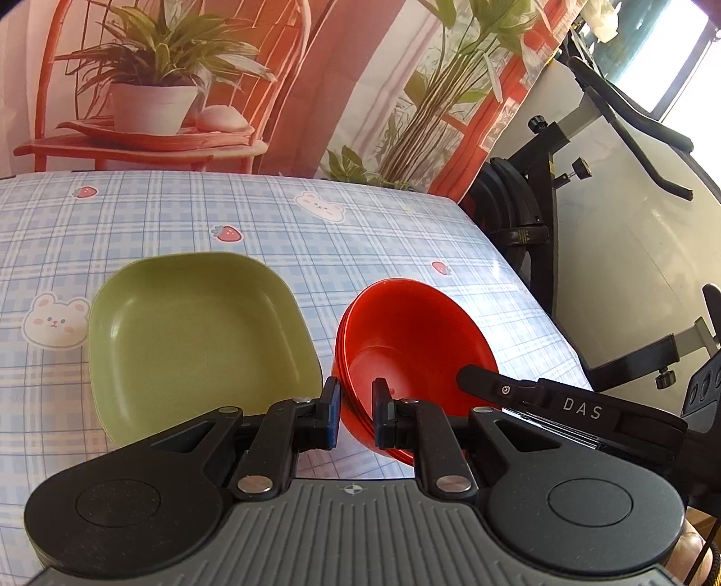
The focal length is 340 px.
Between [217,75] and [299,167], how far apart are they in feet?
0.869

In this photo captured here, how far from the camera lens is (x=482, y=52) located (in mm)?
490

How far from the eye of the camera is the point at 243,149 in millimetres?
536

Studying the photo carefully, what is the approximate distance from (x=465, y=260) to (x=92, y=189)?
516mm

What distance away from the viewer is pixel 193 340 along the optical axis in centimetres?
22.4

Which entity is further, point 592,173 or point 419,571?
point 592,173

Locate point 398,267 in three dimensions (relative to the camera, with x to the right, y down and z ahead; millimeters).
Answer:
(55, -46, 410)

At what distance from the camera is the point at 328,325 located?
310 mm

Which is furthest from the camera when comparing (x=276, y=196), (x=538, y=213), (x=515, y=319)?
(x=538, y=213)

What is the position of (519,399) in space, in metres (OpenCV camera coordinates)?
(0.087, 0.050, 0.157)

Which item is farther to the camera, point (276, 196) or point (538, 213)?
point (538, 213)

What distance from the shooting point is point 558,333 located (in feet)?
1.640

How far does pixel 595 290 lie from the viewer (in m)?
0.878

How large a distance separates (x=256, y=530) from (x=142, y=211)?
0.354 m

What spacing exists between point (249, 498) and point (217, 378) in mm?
184

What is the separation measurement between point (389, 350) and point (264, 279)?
0.353 feet

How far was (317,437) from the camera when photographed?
9.5 centimetres

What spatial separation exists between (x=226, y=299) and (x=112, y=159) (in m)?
0.421

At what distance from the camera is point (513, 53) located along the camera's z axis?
505mm

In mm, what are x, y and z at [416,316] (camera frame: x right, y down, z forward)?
(39, 8, 210)

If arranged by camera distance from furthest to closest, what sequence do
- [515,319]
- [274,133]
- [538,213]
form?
[538,213], [274,133], [515,319]

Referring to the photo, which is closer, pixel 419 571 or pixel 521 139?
pixel 419 571

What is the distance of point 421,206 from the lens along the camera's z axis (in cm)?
55.3
